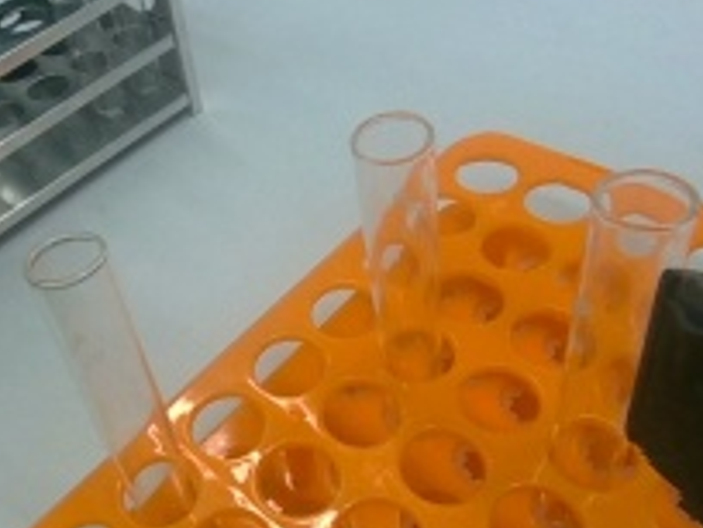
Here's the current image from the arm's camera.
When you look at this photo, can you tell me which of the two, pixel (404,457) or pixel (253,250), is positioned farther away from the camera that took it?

pixel (253,250)

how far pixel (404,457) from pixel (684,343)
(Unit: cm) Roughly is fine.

10 cm

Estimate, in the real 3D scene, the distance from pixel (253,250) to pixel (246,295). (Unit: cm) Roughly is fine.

2 cm

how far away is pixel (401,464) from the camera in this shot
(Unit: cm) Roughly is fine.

17 cm

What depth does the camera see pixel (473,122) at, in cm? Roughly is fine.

33 cm

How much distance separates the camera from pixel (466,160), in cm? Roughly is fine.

24 cm

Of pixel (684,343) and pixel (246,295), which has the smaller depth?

pixel (684,343)

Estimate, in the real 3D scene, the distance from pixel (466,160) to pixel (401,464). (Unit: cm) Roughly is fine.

11 cm

